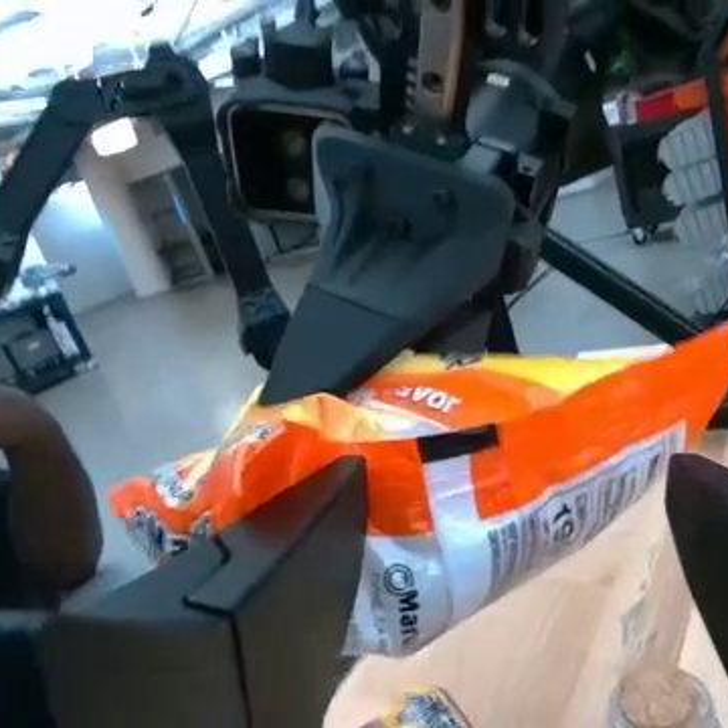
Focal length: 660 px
Q: Need depth of the bag located at column 488, row 474 from the camera. A rough figure will do. Answer in a sentence.
A: The bag located at column 488, row 474 is at a depth of 11 centimeters.
